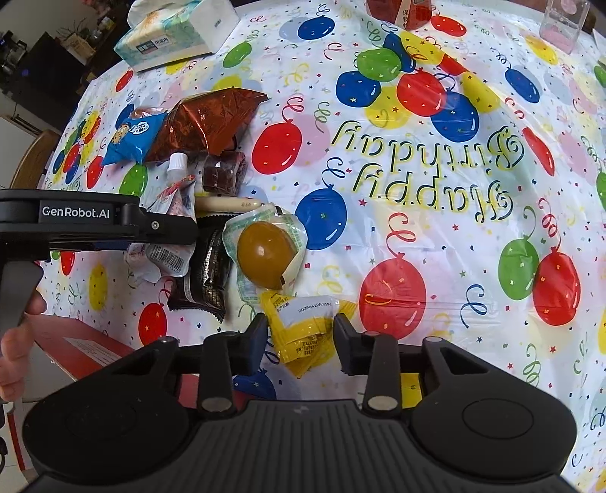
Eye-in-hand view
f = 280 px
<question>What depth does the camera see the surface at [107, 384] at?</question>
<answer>Depth: 2.1 inches.</answer>
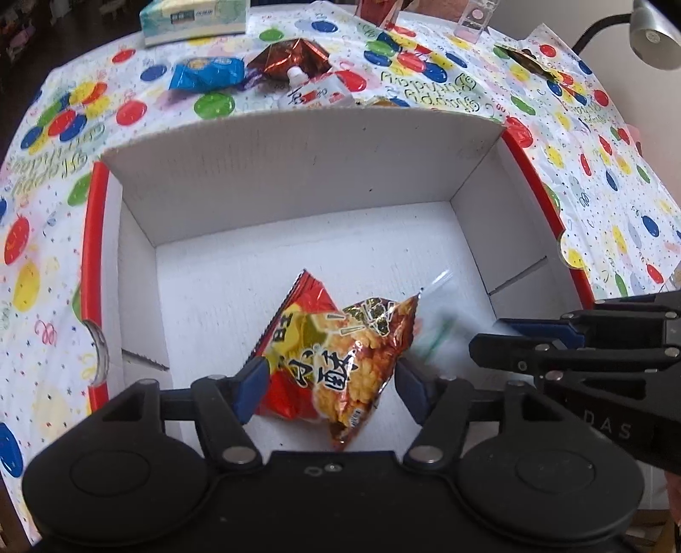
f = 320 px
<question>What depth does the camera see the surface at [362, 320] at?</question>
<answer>Depth: 6.4 inches.</answer>
